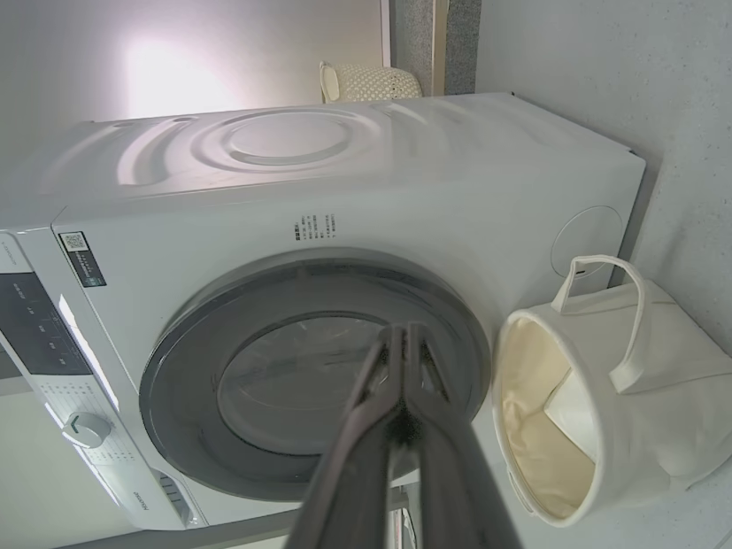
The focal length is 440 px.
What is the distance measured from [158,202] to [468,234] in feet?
1.155

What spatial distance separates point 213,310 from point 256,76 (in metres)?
0.981

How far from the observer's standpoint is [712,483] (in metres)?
0.505

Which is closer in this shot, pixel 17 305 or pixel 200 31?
pixel 17 305

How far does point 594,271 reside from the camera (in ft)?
1.973

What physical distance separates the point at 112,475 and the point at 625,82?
963 mm

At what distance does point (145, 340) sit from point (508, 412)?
53.9cm

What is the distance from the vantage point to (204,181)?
0.518 m

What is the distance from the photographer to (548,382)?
677mm

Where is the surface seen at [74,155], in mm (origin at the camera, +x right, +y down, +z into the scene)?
(-393, -161, 614)

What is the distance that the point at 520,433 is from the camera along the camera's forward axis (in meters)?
0.691

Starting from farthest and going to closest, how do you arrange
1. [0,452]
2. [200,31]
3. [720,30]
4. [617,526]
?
[0,452], [200,31], [617,526], [720,30]

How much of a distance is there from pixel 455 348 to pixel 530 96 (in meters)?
0.587

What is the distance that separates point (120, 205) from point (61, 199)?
0.076 m

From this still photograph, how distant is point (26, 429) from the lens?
157.0 centimetres

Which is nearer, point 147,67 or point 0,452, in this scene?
point 147,67

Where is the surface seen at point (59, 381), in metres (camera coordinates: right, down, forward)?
(-0.381, 0.133, 0.566)

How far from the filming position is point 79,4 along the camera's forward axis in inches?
43.53

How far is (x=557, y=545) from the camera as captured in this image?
0.982 meters

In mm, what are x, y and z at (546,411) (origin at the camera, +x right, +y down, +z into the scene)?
(298, 228, 698)

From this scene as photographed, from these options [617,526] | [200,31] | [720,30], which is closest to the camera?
[720,30]

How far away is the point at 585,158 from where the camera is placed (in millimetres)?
551

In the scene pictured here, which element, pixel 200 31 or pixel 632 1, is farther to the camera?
pixel 200 31
